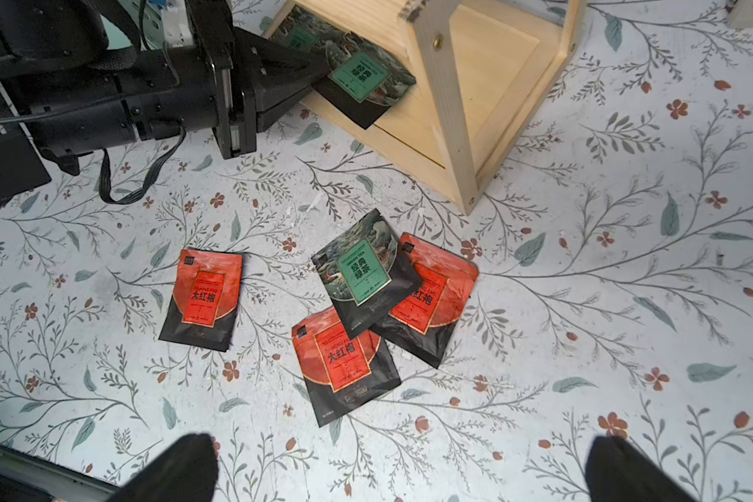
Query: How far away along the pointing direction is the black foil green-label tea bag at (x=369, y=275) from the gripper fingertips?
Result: approximately 24.6 centimeters
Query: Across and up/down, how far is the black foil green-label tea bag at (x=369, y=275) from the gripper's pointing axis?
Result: left by 3.6 centimeters; down by 11.2 centimeters
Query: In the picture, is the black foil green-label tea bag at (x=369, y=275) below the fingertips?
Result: no
